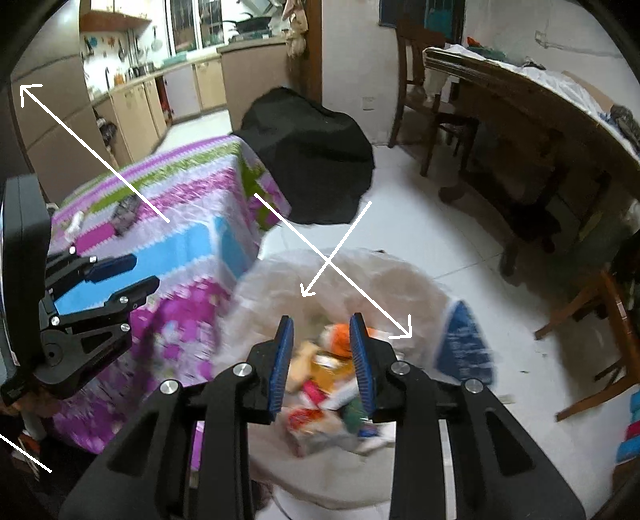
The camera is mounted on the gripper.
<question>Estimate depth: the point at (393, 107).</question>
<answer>137.6 centimetres</answer>
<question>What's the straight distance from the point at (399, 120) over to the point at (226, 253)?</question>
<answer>160.5 centimetres</answer>
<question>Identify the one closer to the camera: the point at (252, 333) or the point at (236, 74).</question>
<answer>The point at (252, 333)</answer>
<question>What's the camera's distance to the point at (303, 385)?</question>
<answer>29.2 centimetres</answer>
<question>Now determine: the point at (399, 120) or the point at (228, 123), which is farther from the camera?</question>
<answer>The point at (228, 123)</answer>
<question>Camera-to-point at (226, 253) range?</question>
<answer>26.8 centimetres</answer>
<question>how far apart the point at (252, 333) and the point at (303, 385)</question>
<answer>13.0 centimetres</answer>
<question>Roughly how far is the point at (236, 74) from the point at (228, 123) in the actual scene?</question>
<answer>102.7 centimetres</answer>
